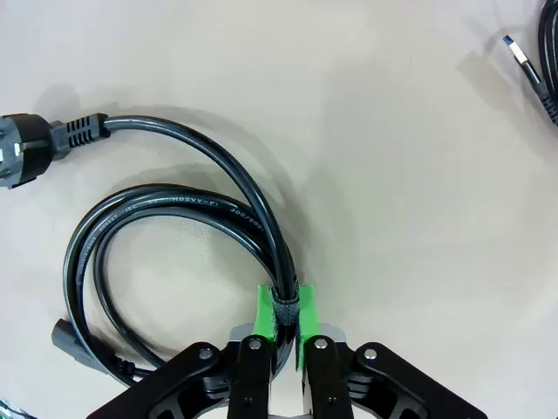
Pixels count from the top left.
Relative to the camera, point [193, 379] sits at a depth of 8.7 cm.
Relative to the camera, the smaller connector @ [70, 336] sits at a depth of 16.3 cm.
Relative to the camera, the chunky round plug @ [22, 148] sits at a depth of 10.3 cm.
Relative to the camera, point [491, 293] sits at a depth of 16.2 cm.
